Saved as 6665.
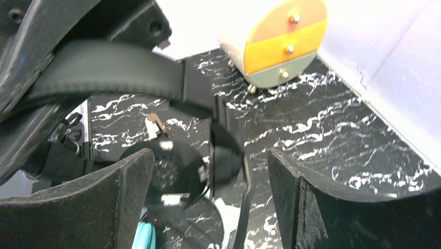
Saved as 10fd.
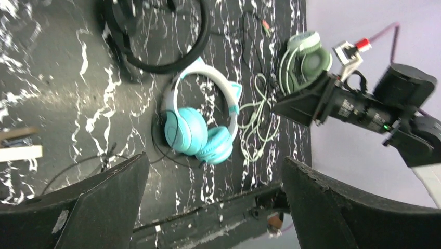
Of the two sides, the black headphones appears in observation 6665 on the left.
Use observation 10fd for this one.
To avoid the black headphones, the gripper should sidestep right.
